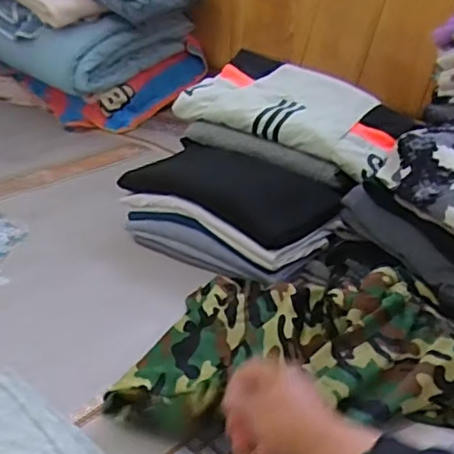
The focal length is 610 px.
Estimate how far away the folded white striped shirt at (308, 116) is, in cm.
98.1
